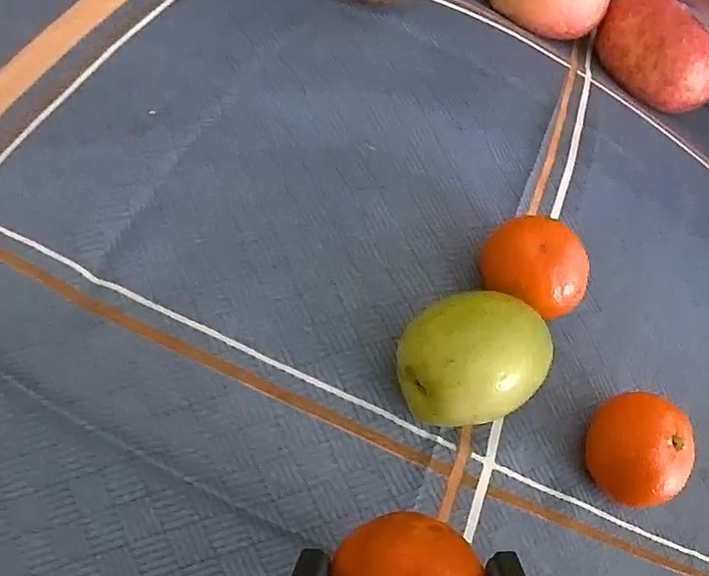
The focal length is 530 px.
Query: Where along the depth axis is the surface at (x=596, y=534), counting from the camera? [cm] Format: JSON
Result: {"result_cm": 15.0}
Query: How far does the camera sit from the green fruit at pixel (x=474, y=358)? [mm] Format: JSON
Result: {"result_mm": 133}
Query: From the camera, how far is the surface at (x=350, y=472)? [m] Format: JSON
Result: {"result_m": 0.143}
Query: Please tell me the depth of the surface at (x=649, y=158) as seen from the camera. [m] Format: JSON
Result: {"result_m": 0.243}
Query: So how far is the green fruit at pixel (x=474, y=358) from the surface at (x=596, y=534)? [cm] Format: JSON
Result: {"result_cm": 8.2}
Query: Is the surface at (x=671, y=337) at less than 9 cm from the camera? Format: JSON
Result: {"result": false}
